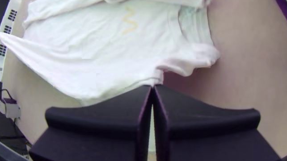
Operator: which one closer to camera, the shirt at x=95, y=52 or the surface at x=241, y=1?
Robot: Pretty sure it's the surface at x=241, y=1.
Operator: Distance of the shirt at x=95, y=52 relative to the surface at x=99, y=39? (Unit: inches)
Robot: About 1.0 in, straight-line.
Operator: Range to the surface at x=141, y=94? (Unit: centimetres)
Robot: I'd say 8.0 cm.
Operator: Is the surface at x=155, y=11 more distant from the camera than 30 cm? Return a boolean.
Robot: false
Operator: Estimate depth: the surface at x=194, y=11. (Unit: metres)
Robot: The surface at x=194, y=11 sits about 0.209 m away.
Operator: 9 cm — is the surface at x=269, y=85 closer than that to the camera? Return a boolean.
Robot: false
